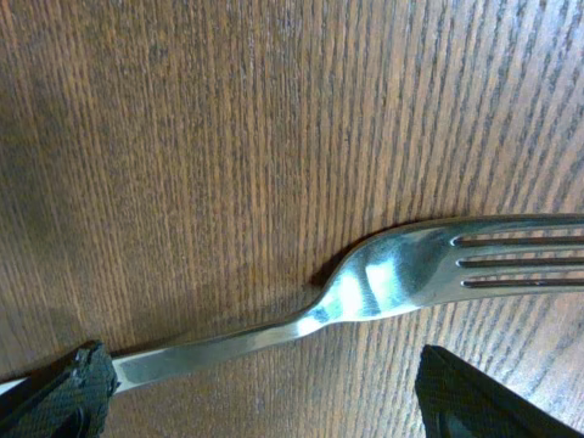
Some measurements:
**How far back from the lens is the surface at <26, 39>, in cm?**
It's about 8.2 cm away.

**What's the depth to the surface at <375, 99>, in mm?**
Somewhere near 91 mm.

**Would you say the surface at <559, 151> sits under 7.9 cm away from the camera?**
No

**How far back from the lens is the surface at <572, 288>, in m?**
Approximately 0.115 m.

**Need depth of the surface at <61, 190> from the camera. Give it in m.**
The depth is 0.096 m.

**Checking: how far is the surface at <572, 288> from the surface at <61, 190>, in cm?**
14.0 cm

